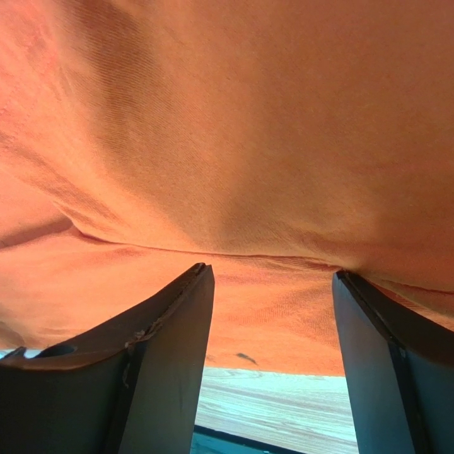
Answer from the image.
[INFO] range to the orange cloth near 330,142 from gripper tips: 6.0 cm
